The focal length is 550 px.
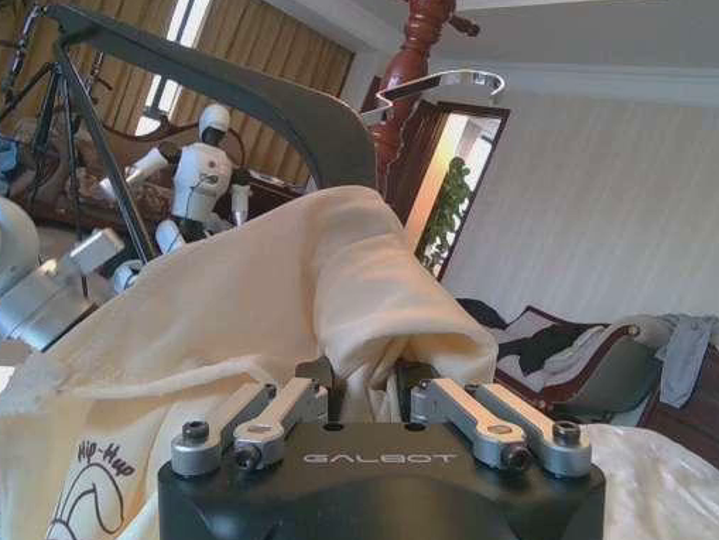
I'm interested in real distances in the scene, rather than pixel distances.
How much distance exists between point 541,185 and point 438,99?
1.58 meters

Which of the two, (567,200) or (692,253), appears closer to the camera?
(692,253)

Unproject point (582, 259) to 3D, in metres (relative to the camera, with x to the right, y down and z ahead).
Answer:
(1.580, -0.078, 3.988)

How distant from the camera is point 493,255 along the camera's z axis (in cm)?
458.3

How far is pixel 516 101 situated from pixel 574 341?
2342mm

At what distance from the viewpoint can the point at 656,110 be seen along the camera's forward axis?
3.81 meters

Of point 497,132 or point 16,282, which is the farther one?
point 497,132

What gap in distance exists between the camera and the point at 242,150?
5.24m

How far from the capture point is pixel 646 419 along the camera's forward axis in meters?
3.00

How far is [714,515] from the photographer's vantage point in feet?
3.85

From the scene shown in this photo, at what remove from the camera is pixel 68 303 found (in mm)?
482

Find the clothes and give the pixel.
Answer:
[257,287]

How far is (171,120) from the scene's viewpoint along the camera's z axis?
491.7 centimetres

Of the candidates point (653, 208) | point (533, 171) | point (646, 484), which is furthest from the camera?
point (533, 171)

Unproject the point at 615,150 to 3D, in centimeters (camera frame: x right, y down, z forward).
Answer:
(181.7, -85.2, 396.9)

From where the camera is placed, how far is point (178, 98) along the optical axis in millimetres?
4839

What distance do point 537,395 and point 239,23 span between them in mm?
4009

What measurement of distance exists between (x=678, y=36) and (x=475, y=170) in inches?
78.95
